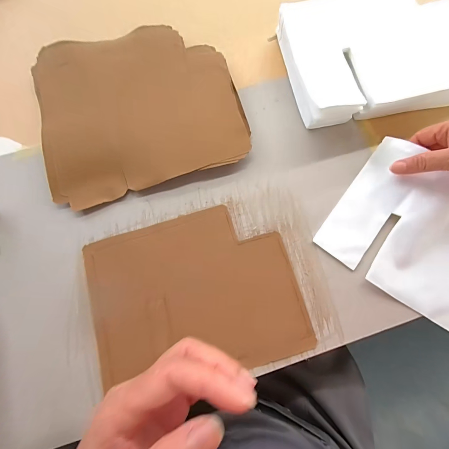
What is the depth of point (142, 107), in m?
0.341
